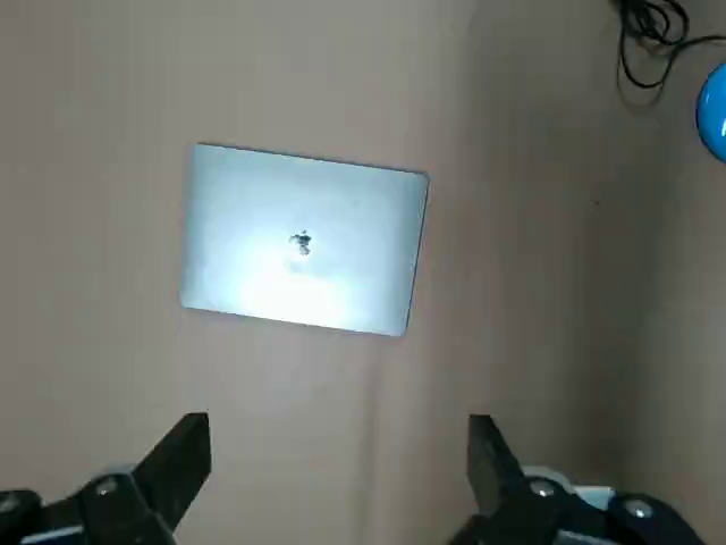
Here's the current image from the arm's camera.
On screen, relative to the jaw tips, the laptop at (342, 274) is higher.
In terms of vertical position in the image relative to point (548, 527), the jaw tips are further up.
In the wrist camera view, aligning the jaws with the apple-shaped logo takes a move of 8 cm to the left and 4 cm up.
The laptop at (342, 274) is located 43 cm from the end effector's fingertips.
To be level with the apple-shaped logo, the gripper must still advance 43 cm.
